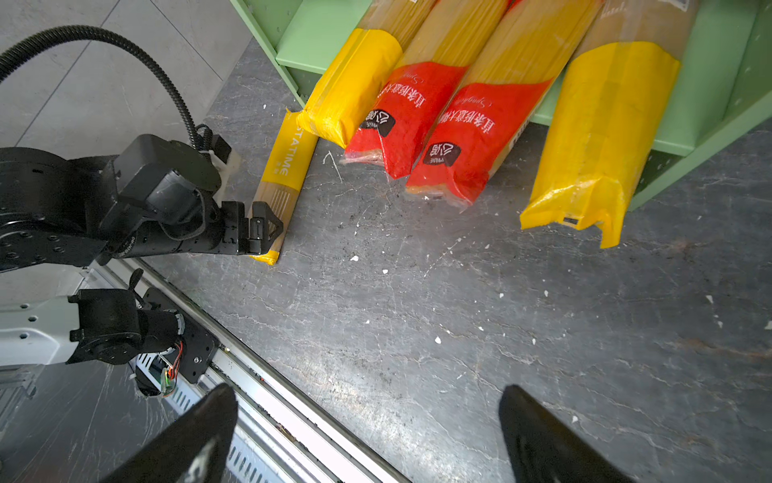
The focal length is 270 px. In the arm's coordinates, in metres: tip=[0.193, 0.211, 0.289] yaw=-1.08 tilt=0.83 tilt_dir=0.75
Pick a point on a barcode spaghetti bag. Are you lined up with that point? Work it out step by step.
Barcode spaghetti bag: at (521, 61)
Where the gripper would land if it went straight down: (431, 357)
Offset right in the picture ≈ 0.107 m
Offset up in the picture ≈ 0.243 m
Picture right, in the arm's axes = (cos(yaw), sin(yaw)) = (cos(-1.08), sin(-1.08)) = (0.471, -0.882)
Picture up, in the arm's axes = (-sin(yaw), cos(yaw)) = (0.882, 0.471)
Move = offset right × picture right + offset up × picture up = 0.107 × (0.471, -0.882) + 0.243 × (0.882, 0.471) = (0.265, 0.020) m
Goal = tip + move = (0.193, 0.211) + (0.265, 0.020) = (0.458, 0.231) m
Length of the move = √(0.265² + 0.020²) = 0.266 m
Lined up (within 0.02 m)? 0.266 ≥ 0.02, so no
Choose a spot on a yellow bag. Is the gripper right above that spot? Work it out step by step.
Yellow bag: at (620, 76)
Where the gripper would land if it went straight down: (431, 357)
Offset right in the picture ≈ 0.173 m
Offset up in the picture ≈ 0.205 m
Picture right, in the arm's axes = (cos(yaw), sin(yaw)) = (cos(-1.08), sin(-1.08)) = (0.471, -0.882)
Picture up, in the arm's axes = (-sin(yaw), cos(yaw)) = (0.882, 0.471)
Move = offset right × picture right + offset up × picture up = 0.173 × (0.471, -0.882) + 0.205 × (0.882, 0.471) = (0.262, -0.056) m
Goal = tip + move = (0.193, 0.211) + (0.262, -0.056) = (0.455, 0.155) m
Length of the move = √(0.262² + (-0.056)²) = 0.268 m
Lined up (within 0.02 m)? 0.268 ≥ 0.02, so no
